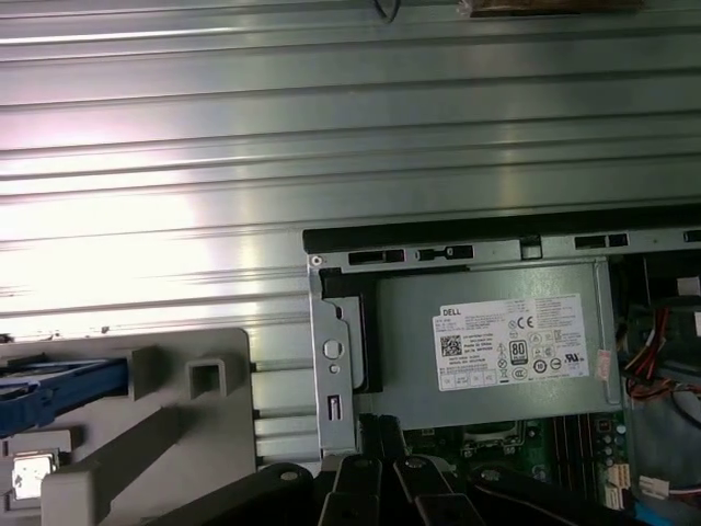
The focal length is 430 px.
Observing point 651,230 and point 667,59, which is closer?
point 651,230

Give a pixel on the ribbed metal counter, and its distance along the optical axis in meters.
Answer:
(329,132), 0.382 meters

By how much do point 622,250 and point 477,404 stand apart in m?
0.106

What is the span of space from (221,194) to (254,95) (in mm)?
93

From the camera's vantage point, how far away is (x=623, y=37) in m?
0.393

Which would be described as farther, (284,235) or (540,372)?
(284,235)

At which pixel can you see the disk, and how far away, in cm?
[55, 389], 24.6 cm

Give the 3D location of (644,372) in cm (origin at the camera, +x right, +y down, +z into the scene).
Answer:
(22.1, 7.7, 32.1)

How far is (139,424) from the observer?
1.009ft

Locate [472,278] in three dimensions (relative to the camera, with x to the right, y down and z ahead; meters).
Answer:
(0.061, 0.005, 0.218)

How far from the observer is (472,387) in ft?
0.709

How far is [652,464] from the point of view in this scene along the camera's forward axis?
369 millimetres

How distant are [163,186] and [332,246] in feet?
0.775

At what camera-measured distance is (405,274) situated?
0.708ft

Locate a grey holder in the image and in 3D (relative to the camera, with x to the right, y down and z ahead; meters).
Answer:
[164,439], at (-0.144, 0.133, 0.334)

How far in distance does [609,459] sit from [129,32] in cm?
54.7

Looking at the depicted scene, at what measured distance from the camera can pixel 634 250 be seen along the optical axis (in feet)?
0.698

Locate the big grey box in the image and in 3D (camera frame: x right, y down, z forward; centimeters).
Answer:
(482, 340), at (6.6, 3.6, 21.7)

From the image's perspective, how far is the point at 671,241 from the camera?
213mm

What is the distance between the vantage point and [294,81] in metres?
0.383

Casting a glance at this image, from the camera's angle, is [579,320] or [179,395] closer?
[579,320]
